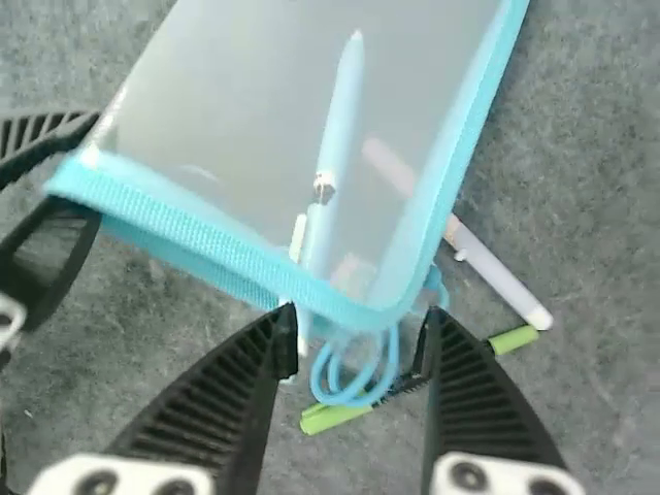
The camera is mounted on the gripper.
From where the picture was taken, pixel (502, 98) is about 25.4 centimetres away.
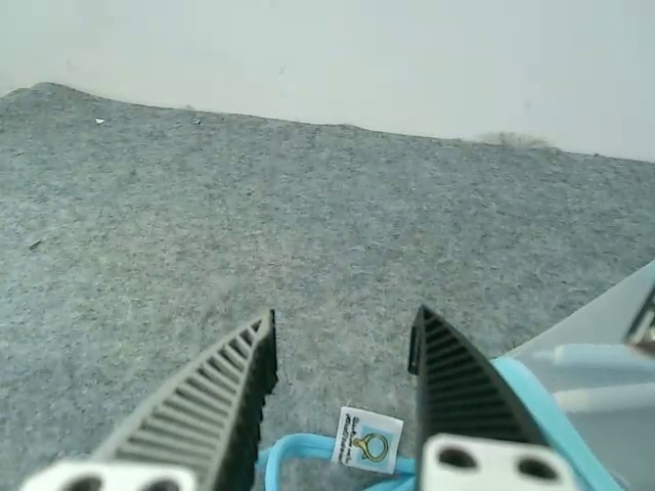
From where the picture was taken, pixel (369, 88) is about 38.7 centimetres away.
